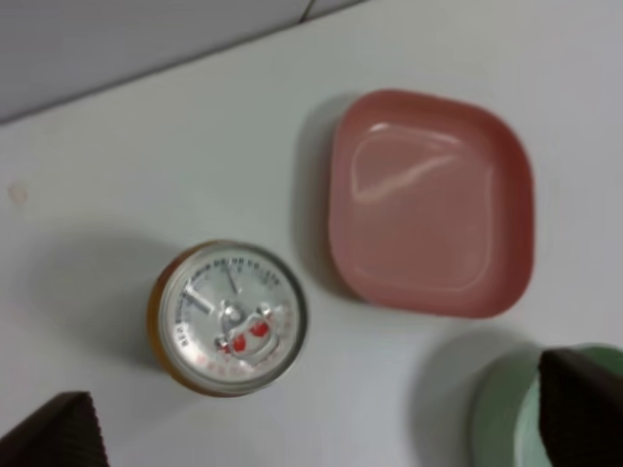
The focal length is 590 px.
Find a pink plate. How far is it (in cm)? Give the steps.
Pixel: (431, 218)
Edge pixels: (420, 311), (445, 100)
Apparent span = sqrt((445 - 420)^2 + (311 - 100)^2) = 212 px
Physical span ≈ 12.8 cm
Distance = focal length * physical span / apparent span = 590 * 12.8 / 212 = 35.6 cm
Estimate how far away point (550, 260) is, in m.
0.388
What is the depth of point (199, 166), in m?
0.318
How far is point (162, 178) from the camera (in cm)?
31.0
